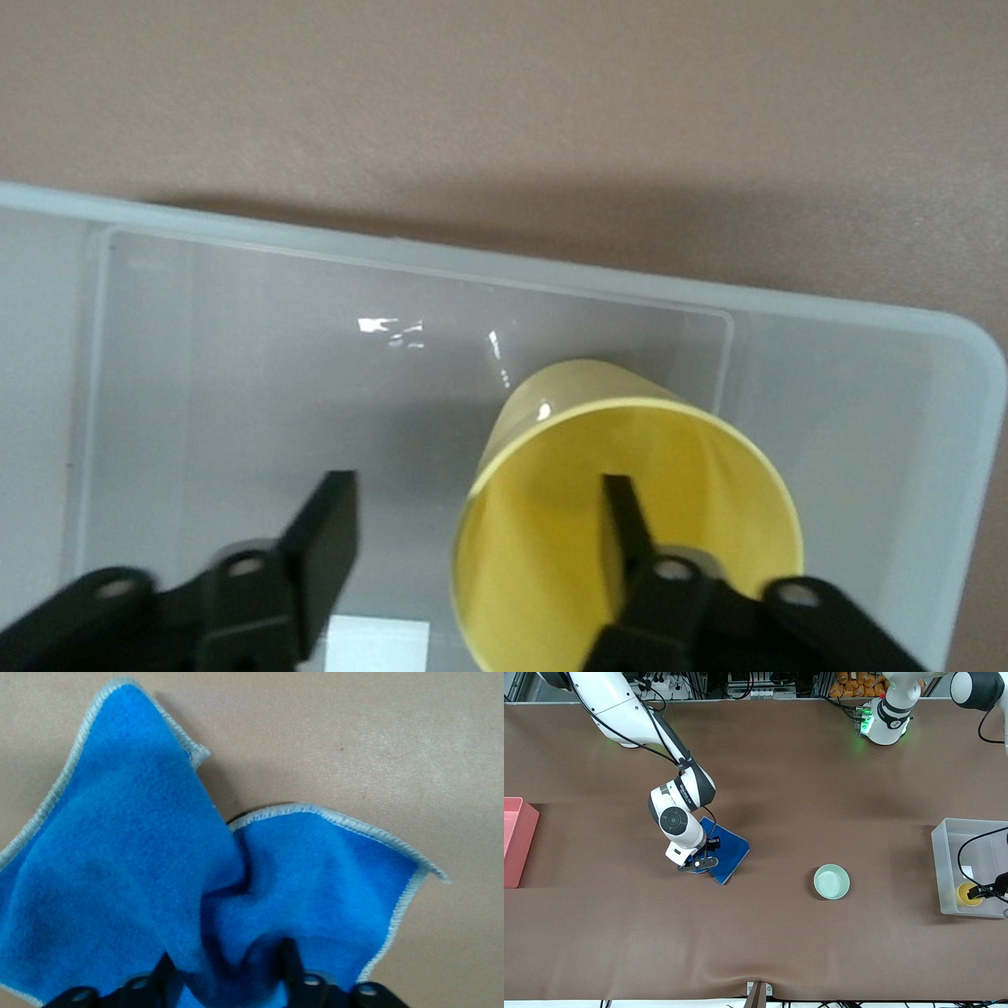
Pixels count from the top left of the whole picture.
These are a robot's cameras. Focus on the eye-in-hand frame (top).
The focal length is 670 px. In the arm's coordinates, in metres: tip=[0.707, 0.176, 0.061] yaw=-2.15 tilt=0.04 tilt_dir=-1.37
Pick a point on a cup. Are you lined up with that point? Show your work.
Cup: at (655, 460)
Where the gripper would land: (478, 530)
Offset right in the picture ≈ 0.055 m
Offset up in the picture ≈ 0.000 m
Picture right, in the arm's axes = (cos(yaw), sin(yaw)) = (cos(-2.15), sin(-2.15)) = (-0.547, -0.837)
Picture up, in the arm's axes = (-sin(yaw), cos(yaw)) = (0.837, -0.547)
Move = offset right × picture right + offset up × picture up = 0.055 × (-0.547, -0.837) + 0.000 × (0.837, -0.547) = (-0.030, -0.046) m
New position = tip + move = (0.707, 0.176) + (-0.030, -0.046) = (0.677, 0.130) m
Length of the move = √((-0.030)² + (-0.046)²) = 0.055 m
Lined up (within 0.02 m)? 0.055 ≥ 0.02, so no
